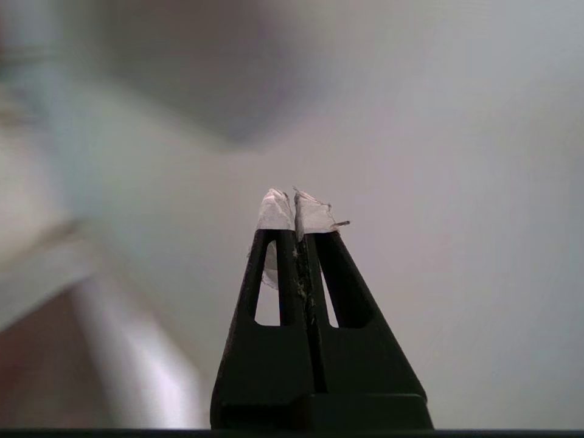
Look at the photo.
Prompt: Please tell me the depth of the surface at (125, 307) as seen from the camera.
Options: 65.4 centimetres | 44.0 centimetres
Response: 65.4 centimetres

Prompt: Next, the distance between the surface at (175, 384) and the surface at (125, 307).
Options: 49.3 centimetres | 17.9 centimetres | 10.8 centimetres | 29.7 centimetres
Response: 17.9 centimetres

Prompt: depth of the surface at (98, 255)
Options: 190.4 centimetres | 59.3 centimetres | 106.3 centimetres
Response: 59.3 centimetres

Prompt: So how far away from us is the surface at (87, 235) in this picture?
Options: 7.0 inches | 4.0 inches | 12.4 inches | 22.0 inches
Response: 22.0 inches

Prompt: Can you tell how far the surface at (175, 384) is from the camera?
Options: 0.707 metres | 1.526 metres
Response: 0.707 metres

